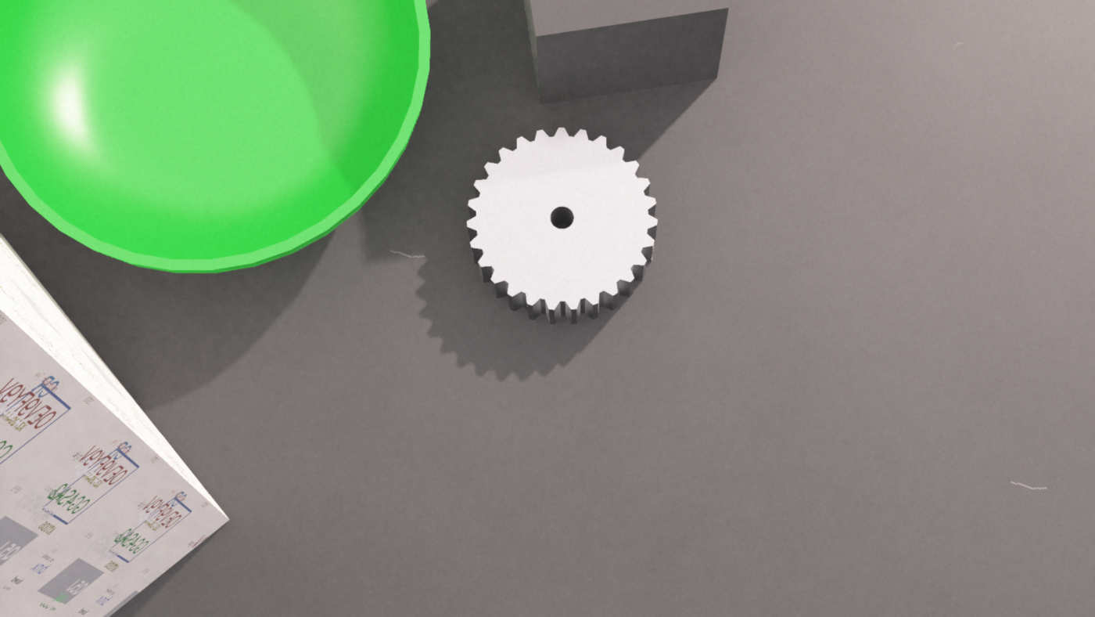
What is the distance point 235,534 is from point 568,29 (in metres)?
0.168

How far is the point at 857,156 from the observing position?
601 mm

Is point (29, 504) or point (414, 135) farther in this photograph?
point (414, 135)

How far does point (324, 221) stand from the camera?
56.3 centimetres

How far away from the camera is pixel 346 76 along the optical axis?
60.5 centimetres

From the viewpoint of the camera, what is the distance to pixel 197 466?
0.582m

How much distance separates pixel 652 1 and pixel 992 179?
0.118m

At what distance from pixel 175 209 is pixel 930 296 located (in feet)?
0.716

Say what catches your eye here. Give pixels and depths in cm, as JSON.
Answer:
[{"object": "gear", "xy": [550, 200], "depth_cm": 58.2}]

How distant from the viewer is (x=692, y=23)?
0.564 m

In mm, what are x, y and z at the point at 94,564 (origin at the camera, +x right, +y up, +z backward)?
(-114, -64, -519)

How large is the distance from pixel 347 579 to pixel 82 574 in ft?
0.271

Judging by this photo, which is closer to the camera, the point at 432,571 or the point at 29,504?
the point at 29,504

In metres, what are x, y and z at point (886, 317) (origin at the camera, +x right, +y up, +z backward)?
(0.097, -0.003, -0.589)

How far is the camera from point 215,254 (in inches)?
22.76

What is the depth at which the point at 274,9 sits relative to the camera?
612mm

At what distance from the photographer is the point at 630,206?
1.906 feet
